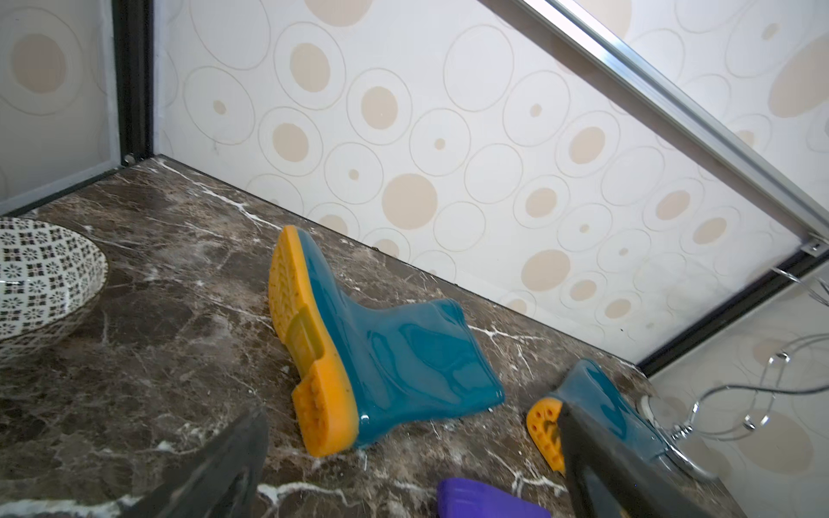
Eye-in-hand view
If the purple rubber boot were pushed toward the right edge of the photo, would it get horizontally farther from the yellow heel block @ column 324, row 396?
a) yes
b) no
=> a
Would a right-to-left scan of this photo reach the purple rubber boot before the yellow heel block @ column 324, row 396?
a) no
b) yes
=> b
